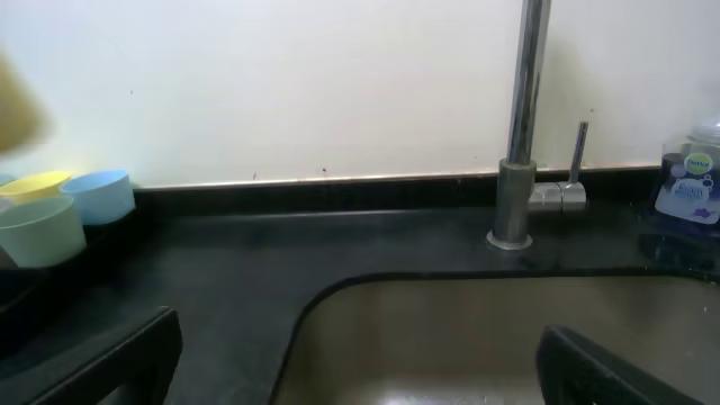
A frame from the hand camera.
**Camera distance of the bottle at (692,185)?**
Approximately 0.401 m.

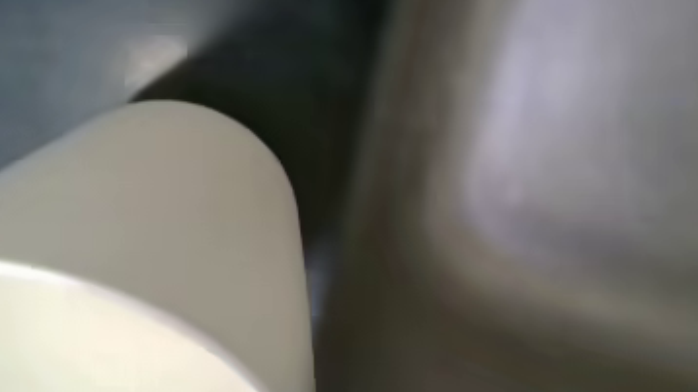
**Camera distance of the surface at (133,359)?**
Approximately 0.125 m.

